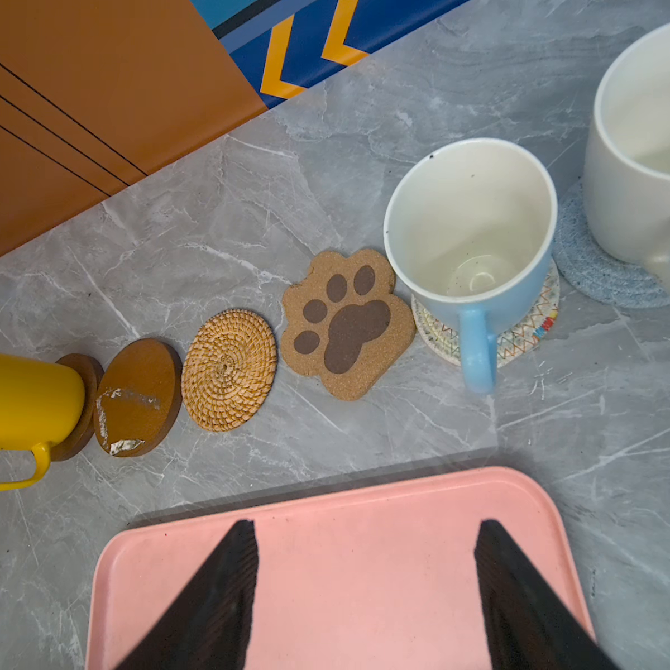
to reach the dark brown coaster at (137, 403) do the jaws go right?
no
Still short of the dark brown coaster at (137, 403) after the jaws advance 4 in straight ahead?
yes
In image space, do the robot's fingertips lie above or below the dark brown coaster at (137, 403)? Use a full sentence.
The robot's fingertips appear below the dark brown coaster at (137, 403) in the photo.
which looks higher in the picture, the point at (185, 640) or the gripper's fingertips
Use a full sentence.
The gripper's fingertips are higher in the picture.
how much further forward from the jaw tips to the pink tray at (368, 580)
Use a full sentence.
The approach depth from the fingertips to the pink tray at (368, 580) is about 3.6 in.
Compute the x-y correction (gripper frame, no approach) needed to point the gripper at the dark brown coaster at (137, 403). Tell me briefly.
Move 8.9 in to the left and 5.6 in down.
